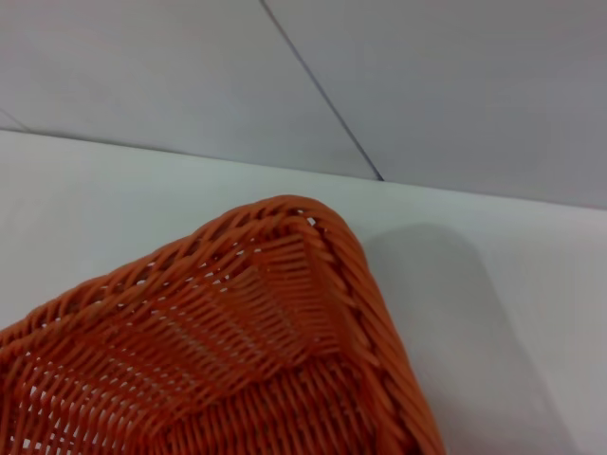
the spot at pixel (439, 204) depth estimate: 0.344 m
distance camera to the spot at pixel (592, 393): 0.268 m
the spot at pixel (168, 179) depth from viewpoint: 0.434 m
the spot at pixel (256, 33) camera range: 0.271 m
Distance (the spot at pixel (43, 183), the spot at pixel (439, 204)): 0.345 m
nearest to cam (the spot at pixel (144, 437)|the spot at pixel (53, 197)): the spot at pixel (144, 437)
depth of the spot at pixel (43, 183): 0.499 m
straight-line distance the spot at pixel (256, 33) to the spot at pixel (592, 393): 0.229 m
